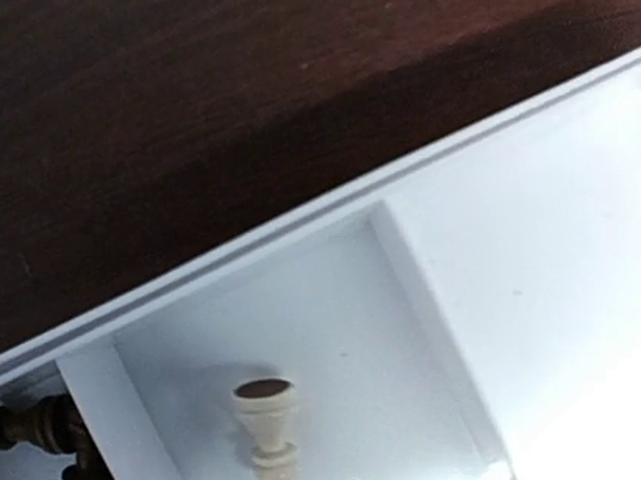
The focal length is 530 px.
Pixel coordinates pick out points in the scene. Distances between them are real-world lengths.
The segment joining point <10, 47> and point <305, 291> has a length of 13 cm.
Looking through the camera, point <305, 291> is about 14 cm away.
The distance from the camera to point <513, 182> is 14 cm.
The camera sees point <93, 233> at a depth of 14 cm.
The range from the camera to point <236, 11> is 15 cm.
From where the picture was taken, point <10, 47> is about 15 cm away.
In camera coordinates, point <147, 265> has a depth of 14 cm.
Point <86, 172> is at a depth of 14 cm.
